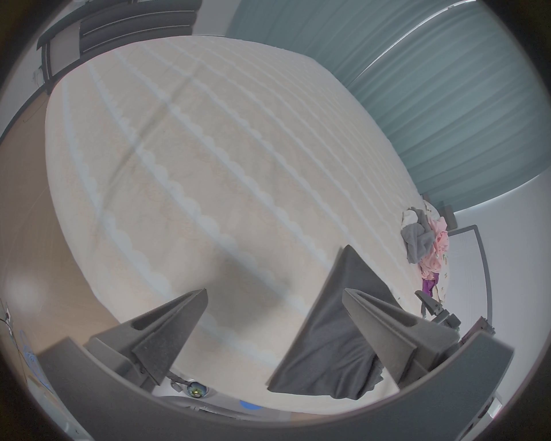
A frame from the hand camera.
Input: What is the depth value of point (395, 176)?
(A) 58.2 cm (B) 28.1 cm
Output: A
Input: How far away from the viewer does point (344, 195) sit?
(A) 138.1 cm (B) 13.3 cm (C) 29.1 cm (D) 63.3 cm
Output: C
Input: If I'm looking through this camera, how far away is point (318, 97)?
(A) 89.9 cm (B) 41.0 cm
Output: B
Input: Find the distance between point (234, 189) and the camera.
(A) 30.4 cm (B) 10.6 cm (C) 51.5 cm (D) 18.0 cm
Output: D
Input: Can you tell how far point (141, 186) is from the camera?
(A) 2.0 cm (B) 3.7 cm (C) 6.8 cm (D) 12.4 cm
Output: D
